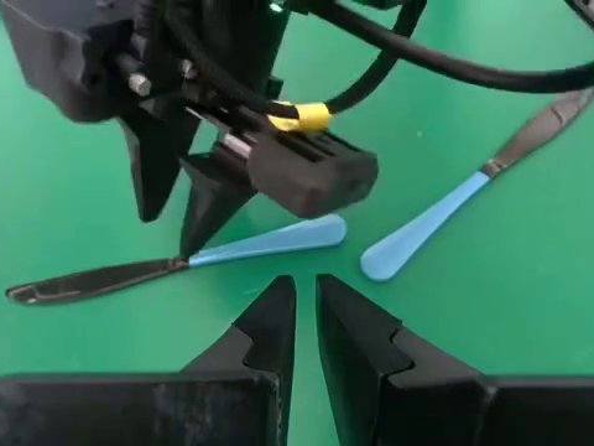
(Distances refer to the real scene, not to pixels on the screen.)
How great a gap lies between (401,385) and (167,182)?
0.666 ft

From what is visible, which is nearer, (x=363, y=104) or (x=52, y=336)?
(x=52, y=336)

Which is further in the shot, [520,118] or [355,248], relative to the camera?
[520,118]

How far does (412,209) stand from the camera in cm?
26.2

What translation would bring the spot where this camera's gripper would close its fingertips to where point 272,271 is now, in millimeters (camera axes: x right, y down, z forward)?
(-18, 10, 138)

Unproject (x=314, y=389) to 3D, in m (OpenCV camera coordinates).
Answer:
(0.009, 0.087, 0.209)

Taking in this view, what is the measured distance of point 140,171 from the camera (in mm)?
214

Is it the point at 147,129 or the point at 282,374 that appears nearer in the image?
the point at 282,374

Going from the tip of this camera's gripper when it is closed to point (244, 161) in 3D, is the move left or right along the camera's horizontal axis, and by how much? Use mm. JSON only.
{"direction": "left", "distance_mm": 27}

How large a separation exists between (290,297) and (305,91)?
27.5 cm

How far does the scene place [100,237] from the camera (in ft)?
0.899

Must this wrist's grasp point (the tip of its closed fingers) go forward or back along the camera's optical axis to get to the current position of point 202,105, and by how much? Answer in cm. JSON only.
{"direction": "forward", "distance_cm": 7.4}

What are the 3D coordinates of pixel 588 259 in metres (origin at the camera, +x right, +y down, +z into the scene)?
(0.163, 0.020, 0.233)

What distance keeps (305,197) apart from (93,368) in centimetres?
17.3

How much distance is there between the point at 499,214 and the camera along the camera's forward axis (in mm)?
254

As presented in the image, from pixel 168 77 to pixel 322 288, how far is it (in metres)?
0.125

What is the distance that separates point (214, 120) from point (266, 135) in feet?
0.108

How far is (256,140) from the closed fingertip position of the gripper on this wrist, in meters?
0.079

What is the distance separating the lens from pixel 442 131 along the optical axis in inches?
11.60

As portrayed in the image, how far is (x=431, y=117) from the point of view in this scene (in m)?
0.303

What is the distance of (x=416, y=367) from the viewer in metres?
0.061

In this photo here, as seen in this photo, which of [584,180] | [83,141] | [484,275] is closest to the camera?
[484,275]

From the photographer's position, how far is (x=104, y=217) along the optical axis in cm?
28.3

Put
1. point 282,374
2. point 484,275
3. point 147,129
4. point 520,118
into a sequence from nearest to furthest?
point 282,374, point 147,129, point 484,275, point 520,118

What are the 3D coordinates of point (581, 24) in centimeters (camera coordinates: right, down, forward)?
(23.0, -16.1, 34.0)

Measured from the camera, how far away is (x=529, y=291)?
226 mm
